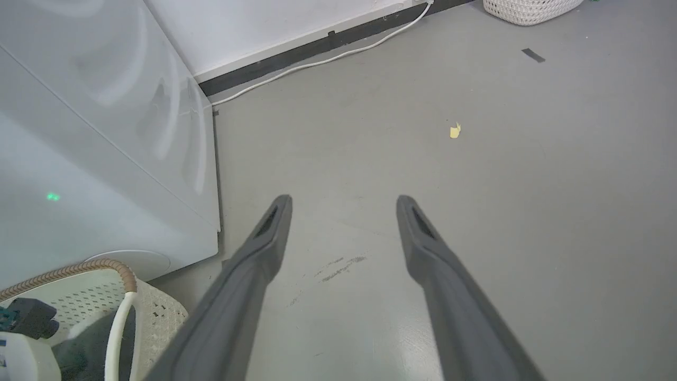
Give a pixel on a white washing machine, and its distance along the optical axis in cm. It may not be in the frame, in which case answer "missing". (95, 158), 24.8 cm
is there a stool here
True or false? false
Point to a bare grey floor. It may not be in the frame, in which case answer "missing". (529, 212)
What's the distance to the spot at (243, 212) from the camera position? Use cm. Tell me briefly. It's roughly 51.0 cm from the lens.
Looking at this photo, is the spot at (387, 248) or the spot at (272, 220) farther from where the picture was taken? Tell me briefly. The spot at (387, 248) is further away.
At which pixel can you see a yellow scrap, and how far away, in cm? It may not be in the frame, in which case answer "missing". (454, 129), 53.8 cm
